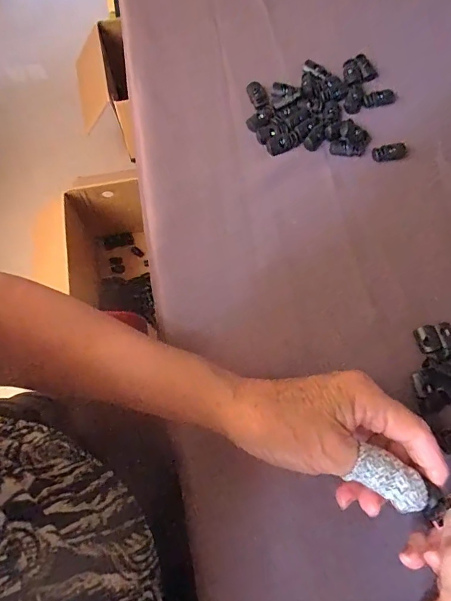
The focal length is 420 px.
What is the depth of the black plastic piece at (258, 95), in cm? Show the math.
Edge pixels: (251, 82), (264, 107)
Actual size ≈ 2.7 cm
Apparent size = √((264 - 251)² + (107 - 82)²) = 28 px
Depth = focal length · actual size / apparent size = 420 · 2.7 / 28 = 40.5 cm
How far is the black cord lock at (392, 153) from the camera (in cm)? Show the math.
Edge pixels: (371, 155), (408, 150)
Actual size ≈ 3.4 cm
Apparent size = √((408 - 371)² + (155 - 150)²) = 37 px
Depth = focal length · actual size / apparent size = 420 · 3.4 / 37 = 38.6 cm
